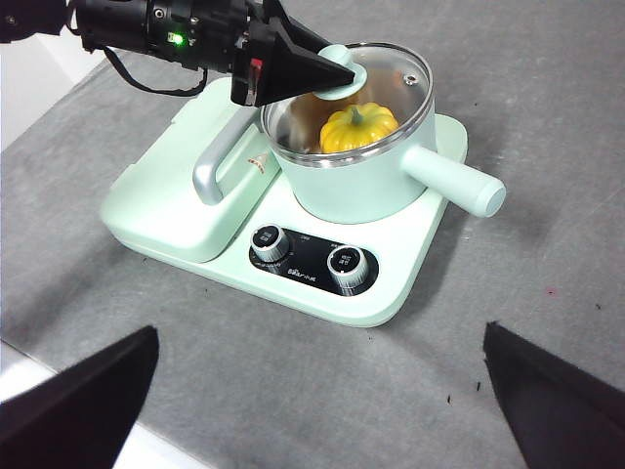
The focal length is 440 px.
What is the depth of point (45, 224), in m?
0.647
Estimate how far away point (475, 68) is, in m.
0.597
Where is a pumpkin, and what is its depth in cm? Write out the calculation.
Pixel: (363, 124)
Opposite edges: (320, 137), (391, 114)
Span in the image = sqrt((391 - 320)**2 + (137 - 114)**2) = 75 px
Physical span ~ 7.4 cm
Depth = focal length * physical span / span in the image = 440 * 7.4 / 75 = 43.4 cm
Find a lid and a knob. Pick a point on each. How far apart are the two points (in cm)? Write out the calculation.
Lid: pixel (397, 85), depth ~ 39.9 cm
Knob: pixel (348, 266), depth ~ 37.4 cm
Offset across the image ~ 16.8 cm
Depth offset = 39.9 - 37.4 = 2.5 cm
Distance = sqrt(offset across the image**2 + depth offset**2) = sqrt(16.8**2 + 2.5**2) = 17.0 cm
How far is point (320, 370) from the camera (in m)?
0.402
